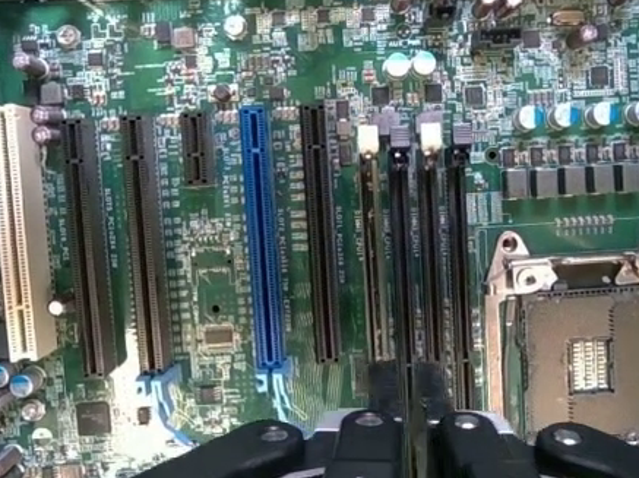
How far is the processor socket located at (x=588, y=351) to the spot at pixel (x=106, y=385)? In cm, please. -> 17.8 cm
How far is the spot at pixel (x=63, y=358) to the spot at pixel (x=465, y=141)? In cm, please. -> 16.4 cm
How far is the spot at pixel (x=379, y=263) to the spot at pixel (x=165, y=59)? In cm, please. -> 10.5 cm
